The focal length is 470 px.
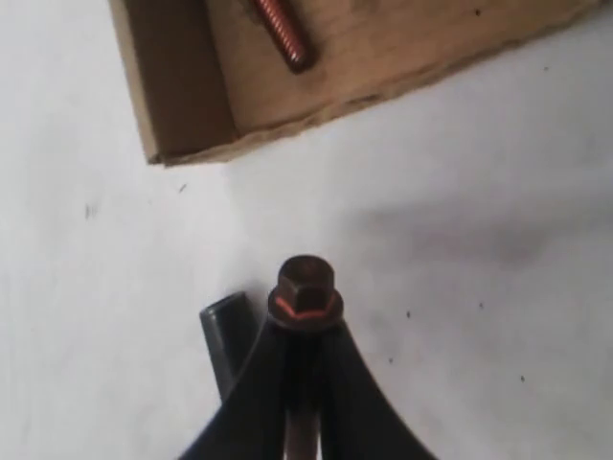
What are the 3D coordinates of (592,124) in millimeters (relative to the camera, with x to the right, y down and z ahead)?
(81, -25, 139)

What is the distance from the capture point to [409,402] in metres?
0.161

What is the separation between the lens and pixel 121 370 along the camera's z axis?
0.207m

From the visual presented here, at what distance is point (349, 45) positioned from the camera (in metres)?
0.163

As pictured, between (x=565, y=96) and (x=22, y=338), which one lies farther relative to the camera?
(x=22, y=338)

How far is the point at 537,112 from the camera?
14.3 centimetres

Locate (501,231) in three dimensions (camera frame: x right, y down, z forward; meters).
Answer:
(0.057, 0.007, 0.146)

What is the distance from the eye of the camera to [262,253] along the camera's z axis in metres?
0.179

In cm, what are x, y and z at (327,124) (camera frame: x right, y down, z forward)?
(0.5, -3.0, 16.7)

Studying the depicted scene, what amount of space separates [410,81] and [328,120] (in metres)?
0.030

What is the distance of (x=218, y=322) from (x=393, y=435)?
0.103 metres

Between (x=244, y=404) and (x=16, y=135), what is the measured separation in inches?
7.38

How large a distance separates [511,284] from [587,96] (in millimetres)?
59

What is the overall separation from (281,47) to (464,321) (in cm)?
11.0

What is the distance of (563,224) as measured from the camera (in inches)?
5.54

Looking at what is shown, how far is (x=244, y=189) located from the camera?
18.1 cm

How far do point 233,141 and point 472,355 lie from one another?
11.1 centimetres

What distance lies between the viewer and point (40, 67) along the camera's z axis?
0.676ft

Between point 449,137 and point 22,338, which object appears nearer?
point 449,137

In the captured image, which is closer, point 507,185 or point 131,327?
point 507,185

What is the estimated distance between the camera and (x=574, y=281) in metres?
0.142
